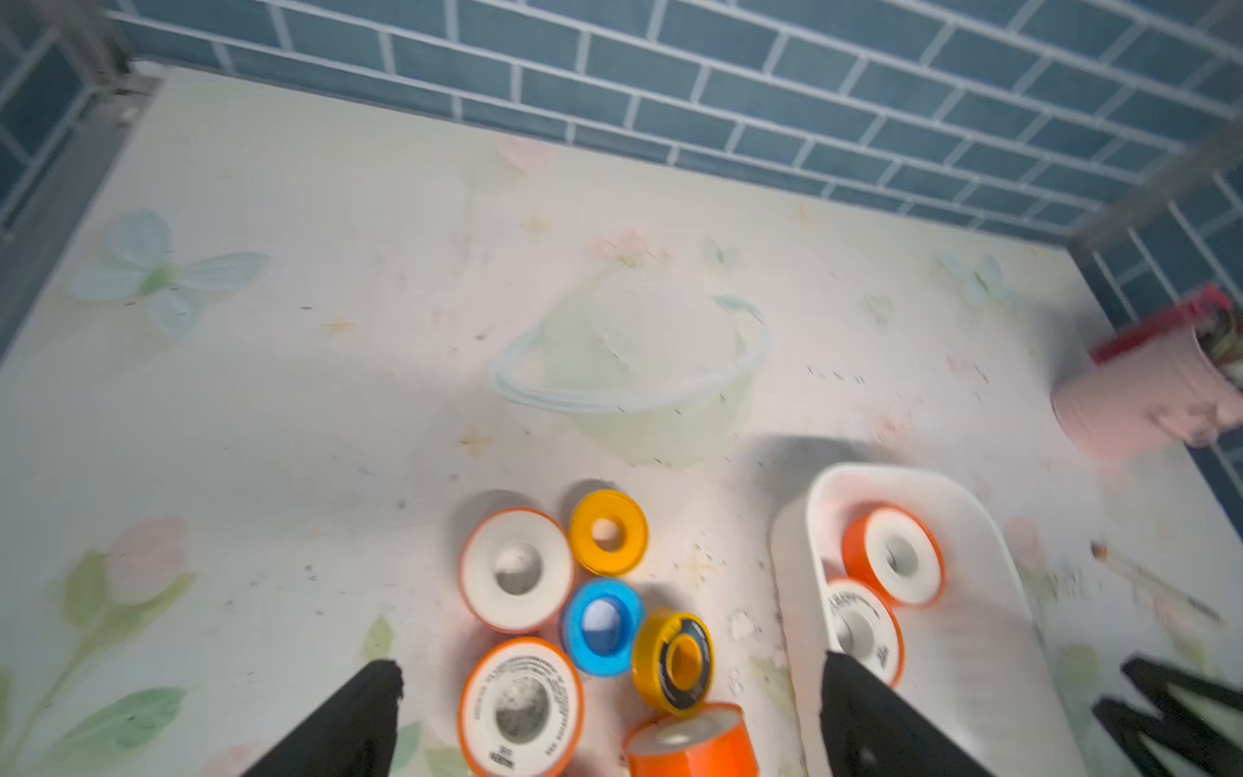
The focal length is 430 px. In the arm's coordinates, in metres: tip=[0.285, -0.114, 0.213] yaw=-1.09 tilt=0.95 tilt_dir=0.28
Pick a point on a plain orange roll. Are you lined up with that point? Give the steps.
Plain orange roll: pixel (701, 746)
Where the gripper would land if lowered vertically: (525, 653)
Offset right in the picture ≈ 0.091 m
Offset up in the picture ≈ -0.041 m
Picture right, in the arm's axes = (cos(yaw), sin(yaw)) = (cos(-1.09), sin(-1.09)) = (0.462, -0.887)
Picture up, in the arm's axes = (-sin(yaw), cos(yaw)) = (0.887, 0.462)
Move = offset right × picture right + offset up × picture up = 0.091 × (0.462, -0.887) + (-0.041) × (0.887, 0.462) = (0.006, -0.100) m
Target = tip + move = (0.285, -0.114) + (0.006, -0.100) = (0.291, -0.214) m
Length of the move = √(0.006² + (-0.100)²) = 0.100 m
Lined up (within 0.02 m)? 0.100 ≥ 0.02, so no
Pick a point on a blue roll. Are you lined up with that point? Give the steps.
Blue roll: pixel (606, 613)
Where the gripper would land if lowered vertically: (525, 653)
Offset right in the picture ≈ 0.053 m
Offset up in the picture ≈ 0.022 m
Picture right, in the arm's axes = (cos(yaw), sin(yaw)) = (cos(-1.09), sin(-1.09)) = (0.462, -0.887)
Picture up, in the arm's axes = (-sin(yaw), cos(yaw)) = (0.887, 0.462)
Move = offset right × picture right + offset up × picture up = 0.053 × (0.462, -0.887) + 0.022 × (0.887, 0.462) = (0.044, -0.037) m
Target = tip + move = (0.285, -0.114) + (0.044, -0.037) = (0.329, -0.151) m
Length of the move = √(0.044² + (-0.037)²) = 0.057 m
Lined up (within 0.02 m)? 0.057 ≥ 0.02, so no
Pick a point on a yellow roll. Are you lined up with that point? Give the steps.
Yellow roll: pixel (675, 640)
Where the gripper would land if lowered vertically: (525, 653)
Offset right in the picture ≈ 0.091 m
Offset up in the picture ≈ 0.006 m
Picture right, in the arm's axes = (cos(yaw), sin(yaw)) = (cos(-1.09), sin(-1.09)) = (0.462, -0.887)
Picture up, in the arm's axes = (-sin(yaw), cos(yaw)) = (0.887, 0.462)
Move = offset right × picture right + offset up × picture up = 0.091 × (0.462, -0.887) + 0.006 × (0.887, 0.462) = (0.047, -0.078) m
Target = tip + move = (0.285, -0.114) + (0.047, -0.078) = (0.332, -0.192) m
Length of the move = √(0.047² + (-0.078)²) = 0.091 m
Lined up (within 0.02 m)? 0.091 ≥ 0.02, so no
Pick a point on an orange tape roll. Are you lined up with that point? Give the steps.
Orange tape roll: pixel (891, 551)
Where the gripper would land if lowered vertically: (525, 653)
Offset right in the picture ≈ 0.278 m
Offset up in the picture ≈ 0.064 m
Picture right, in the arm's axes = (cos(yaw), sin(yaw)) = (cos(-1.09), sin(-1.09)) = (0.462, -0.887)
Picture up, in the arm's axes = (-sin(yaw), cos(yaw)) = (0.887, 0.462)
Move = offset right × picture right + offset up × picture up = 0.278 × (0.462, -0.887) + 0.064 × (0.887, 0.462) = (0.185, -0.217) m
Target = tip + move = (0.285, -0.114) + (0.185, -0.217) = (0.470, -0.331) m
Length of the move = √(0.185² + (-0.217)²) = 0.285 m
Lined up (within 0.02 m)? 0.285 ≥ 0.02, so no
